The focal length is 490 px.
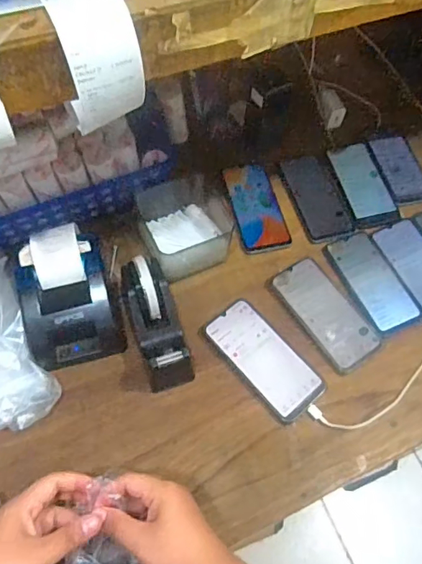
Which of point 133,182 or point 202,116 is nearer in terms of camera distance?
point 133,182

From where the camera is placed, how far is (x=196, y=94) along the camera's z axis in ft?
2.80

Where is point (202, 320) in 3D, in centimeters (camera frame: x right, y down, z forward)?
(-1.1, 5.3, 68.7)

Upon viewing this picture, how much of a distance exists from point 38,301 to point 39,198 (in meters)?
0.15

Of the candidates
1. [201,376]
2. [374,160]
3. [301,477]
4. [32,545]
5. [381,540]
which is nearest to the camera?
[32,545]

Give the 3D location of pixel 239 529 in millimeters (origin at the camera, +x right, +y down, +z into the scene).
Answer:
(33, 282, 570)

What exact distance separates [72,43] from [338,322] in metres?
0.48

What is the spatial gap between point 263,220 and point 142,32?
0.41 meters

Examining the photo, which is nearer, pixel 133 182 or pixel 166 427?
pixel 166 427

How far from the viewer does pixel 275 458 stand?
1.967 ft

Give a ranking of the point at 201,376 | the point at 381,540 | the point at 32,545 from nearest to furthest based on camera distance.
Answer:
the point at 32,545 → the point at 201,376 → the point at 381,540

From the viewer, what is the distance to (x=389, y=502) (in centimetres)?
130.4

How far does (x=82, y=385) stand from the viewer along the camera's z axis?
2.092ft

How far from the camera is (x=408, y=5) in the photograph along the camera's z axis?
0.48 metres

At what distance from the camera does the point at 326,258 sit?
29.09 inches

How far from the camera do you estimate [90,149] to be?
68.0 cm

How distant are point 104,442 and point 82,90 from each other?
416mm

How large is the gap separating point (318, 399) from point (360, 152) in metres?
0.44

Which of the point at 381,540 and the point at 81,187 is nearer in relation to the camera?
the point at 81,187

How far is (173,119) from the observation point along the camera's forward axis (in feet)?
2.56

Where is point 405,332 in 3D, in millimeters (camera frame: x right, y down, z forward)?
(270, 70, 684)

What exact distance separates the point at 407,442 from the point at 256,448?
0.638ft

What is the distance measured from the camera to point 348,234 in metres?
0.76
